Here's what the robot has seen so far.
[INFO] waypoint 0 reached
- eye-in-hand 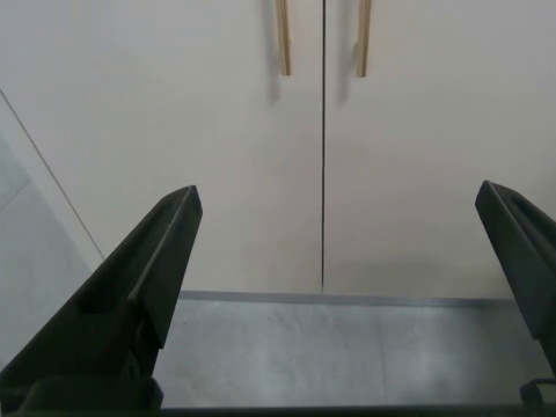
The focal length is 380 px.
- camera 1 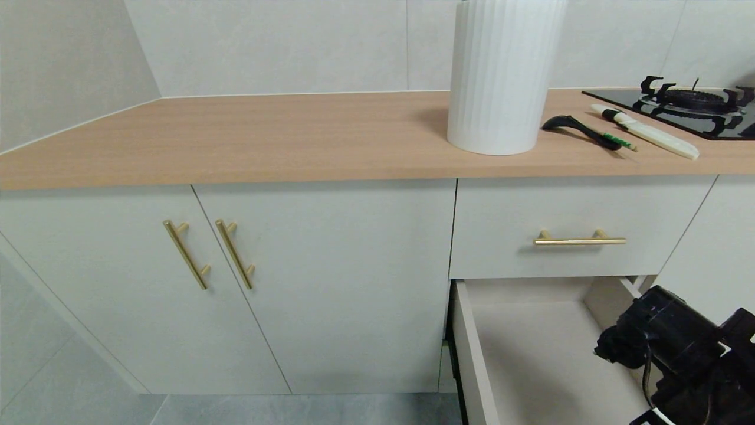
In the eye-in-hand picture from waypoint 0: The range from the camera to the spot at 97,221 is 60.6cm.
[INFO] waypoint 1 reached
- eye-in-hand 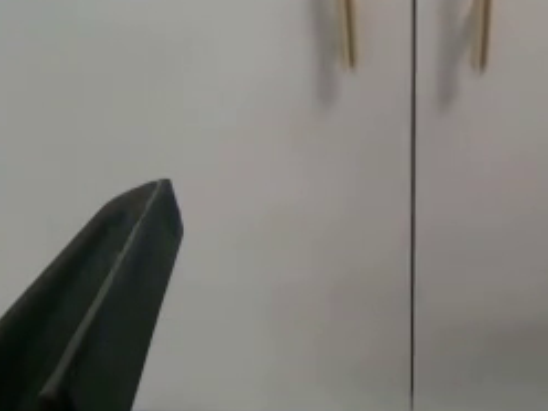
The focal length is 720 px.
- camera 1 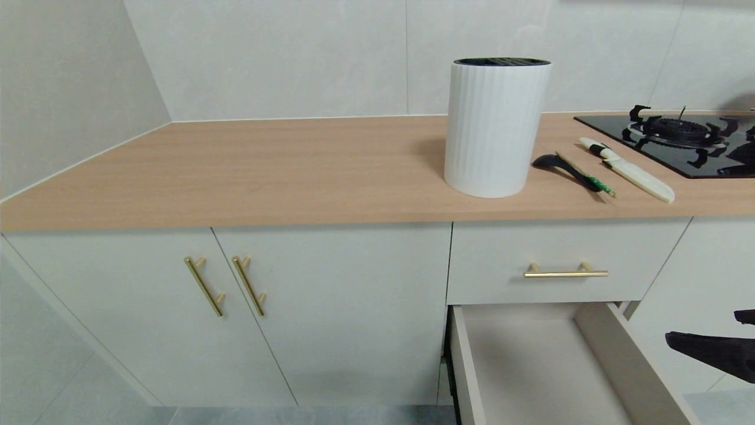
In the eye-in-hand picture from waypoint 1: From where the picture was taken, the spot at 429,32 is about 39.9cm away.
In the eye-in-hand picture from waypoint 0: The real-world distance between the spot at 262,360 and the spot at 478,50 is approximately 58.8cm.
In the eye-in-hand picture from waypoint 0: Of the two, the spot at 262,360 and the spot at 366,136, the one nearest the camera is the spot at 366,136.
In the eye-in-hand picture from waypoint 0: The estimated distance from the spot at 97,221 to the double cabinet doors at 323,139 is 38.2cm.
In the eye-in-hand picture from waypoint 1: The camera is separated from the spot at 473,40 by 39.3cm.
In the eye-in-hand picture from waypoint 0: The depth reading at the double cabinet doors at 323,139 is 43.6cm.
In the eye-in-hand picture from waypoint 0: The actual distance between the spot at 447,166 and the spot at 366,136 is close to 10.6cm.
